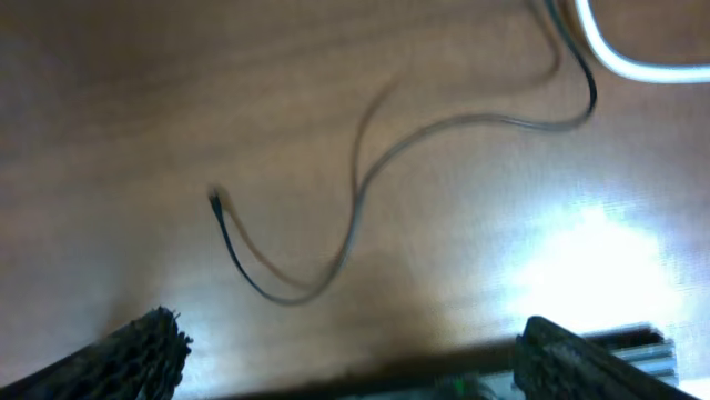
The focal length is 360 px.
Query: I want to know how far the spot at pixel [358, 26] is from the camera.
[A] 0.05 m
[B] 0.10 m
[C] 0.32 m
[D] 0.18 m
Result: [C]
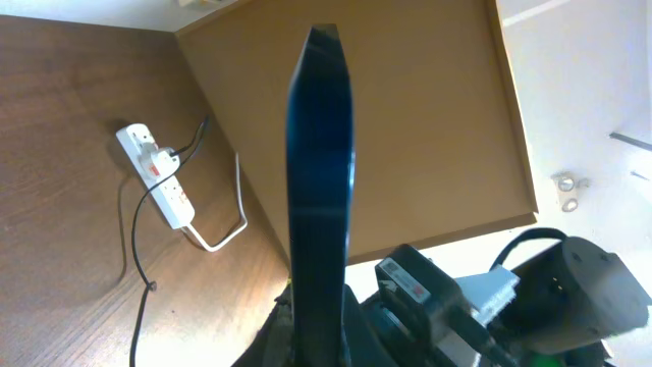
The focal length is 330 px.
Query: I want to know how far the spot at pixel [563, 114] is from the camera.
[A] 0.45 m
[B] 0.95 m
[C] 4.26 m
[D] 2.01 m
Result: [D]
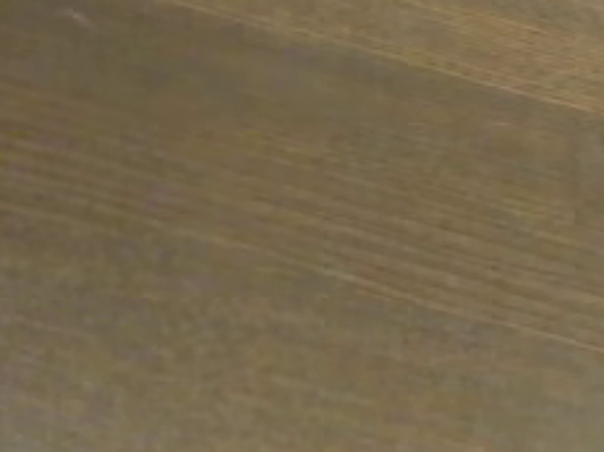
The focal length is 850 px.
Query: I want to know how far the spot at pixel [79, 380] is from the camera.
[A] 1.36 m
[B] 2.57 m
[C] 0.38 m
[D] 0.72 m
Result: [C]
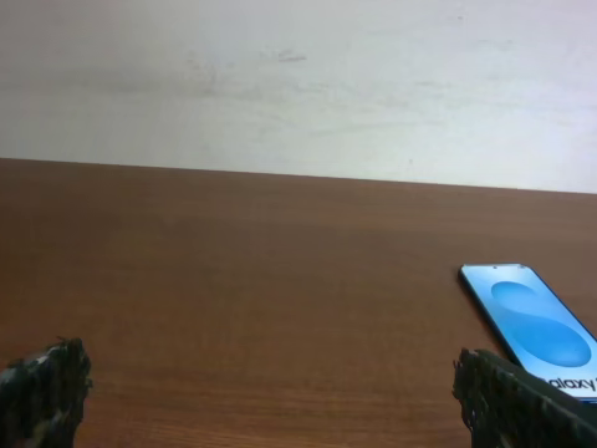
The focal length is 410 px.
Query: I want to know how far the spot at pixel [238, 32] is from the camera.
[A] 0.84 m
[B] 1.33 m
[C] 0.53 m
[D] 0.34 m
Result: [C]
